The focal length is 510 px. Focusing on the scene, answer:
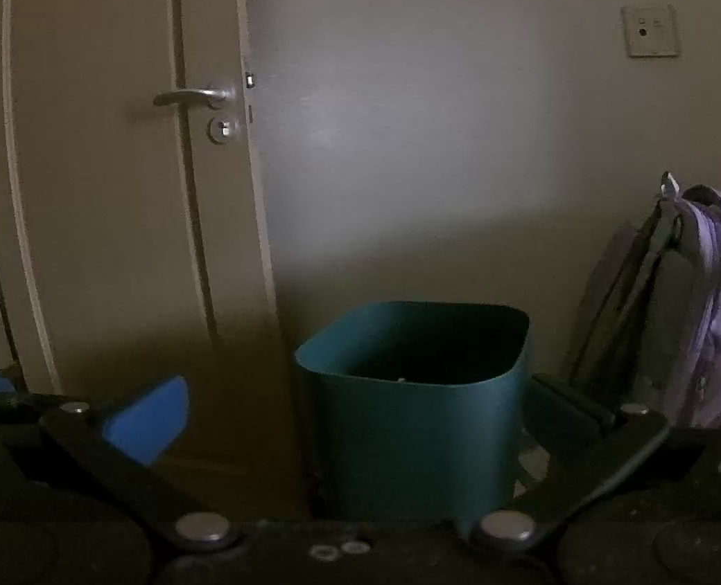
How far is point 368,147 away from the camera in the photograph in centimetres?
87.5

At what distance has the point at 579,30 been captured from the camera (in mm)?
671

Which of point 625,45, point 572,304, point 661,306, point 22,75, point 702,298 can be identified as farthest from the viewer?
point 22,75

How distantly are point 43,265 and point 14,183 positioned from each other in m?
0.210

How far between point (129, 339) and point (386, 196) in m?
0.633

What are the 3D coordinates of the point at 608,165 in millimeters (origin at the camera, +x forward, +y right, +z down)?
(714, 382, -191)

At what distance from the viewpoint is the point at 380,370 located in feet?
2.218

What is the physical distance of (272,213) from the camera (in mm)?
995

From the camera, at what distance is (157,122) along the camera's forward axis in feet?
2.910

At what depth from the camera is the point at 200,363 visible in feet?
3.354

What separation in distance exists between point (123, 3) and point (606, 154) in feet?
3.038

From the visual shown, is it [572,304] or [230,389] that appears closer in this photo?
[572,304]

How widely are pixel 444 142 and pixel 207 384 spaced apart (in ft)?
2.199

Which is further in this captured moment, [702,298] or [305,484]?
[305,484]

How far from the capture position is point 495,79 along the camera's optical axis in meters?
0.752

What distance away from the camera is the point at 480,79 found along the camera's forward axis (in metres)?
0.762

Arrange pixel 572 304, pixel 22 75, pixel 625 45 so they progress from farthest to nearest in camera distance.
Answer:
pixel 22 75 > pixel 572 304 > pixel 625 45

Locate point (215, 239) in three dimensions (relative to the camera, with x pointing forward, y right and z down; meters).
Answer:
(0.928, -0.267, -0.096)

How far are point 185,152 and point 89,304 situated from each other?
0.433 metres

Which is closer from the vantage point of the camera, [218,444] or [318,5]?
[318,5]

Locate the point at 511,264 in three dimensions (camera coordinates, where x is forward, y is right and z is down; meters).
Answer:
(0.829, 0.250, -0.044)

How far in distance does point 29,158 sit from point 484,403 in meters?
1.093

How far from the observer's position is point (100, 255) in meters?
1.001
